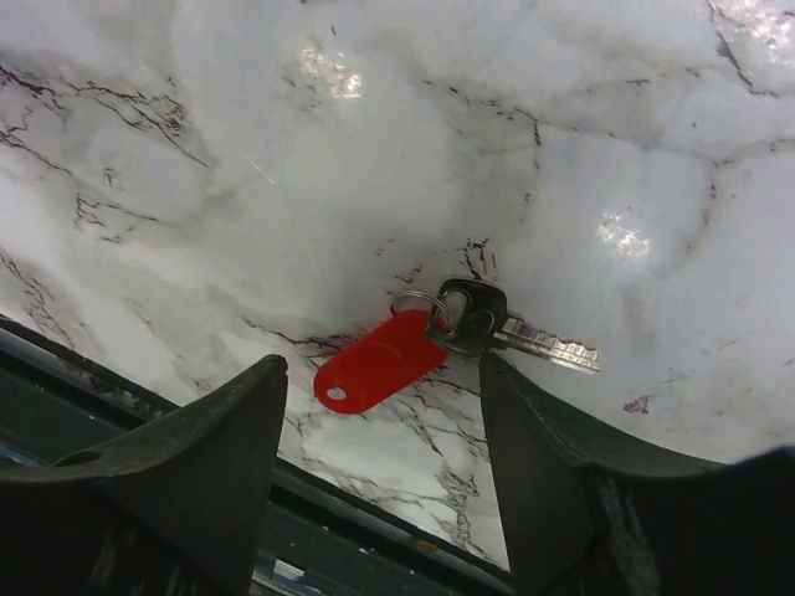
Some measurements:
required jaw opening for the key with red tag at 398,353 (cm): 2.1
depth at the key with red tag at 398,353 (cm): 14.7
